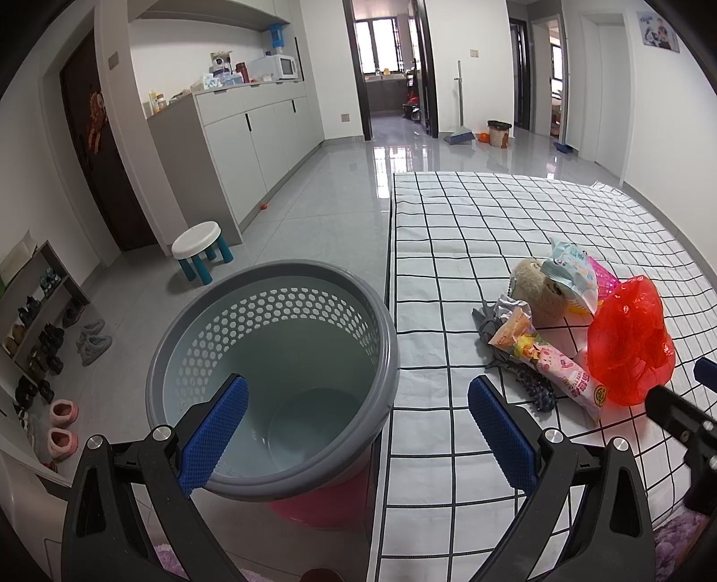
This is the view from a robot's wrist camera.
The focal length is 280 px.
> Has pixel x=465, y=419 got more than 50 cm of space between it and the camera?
Nope
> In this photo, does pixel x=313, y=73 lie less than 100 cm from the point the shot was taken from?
Nope
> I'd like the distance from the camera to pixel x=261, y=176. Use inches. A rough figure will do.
It's roughly 60 in from the lens.
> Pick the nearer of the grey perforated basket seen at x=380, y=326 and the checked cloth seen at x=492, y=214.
The grey perforated basket is the nearer one.
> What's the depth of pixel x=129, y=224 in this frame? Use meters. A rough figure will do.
That's 1.53 m.
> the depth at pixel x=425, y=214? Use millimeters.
The depth is 412 mm.
